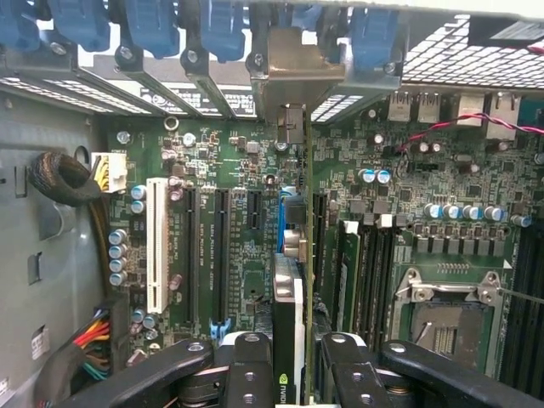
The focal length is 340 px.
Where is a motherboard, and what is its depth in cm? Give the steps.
Position in the image: (418, 223)
Opposite edges: (110, 217), (517, 244)
Size in the image = sqrt((517 - 110)^2 + (244 - 217)^2) = 408 px
True size ≈ 27.4 cm
Distance from the camera = focal length * true size / size in the image = 340 * 27.4 / 408 = 22.8 cm
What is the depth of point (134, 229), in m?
0.217
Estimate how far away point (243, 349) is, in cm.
9.6
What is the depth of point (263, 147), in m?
0.215
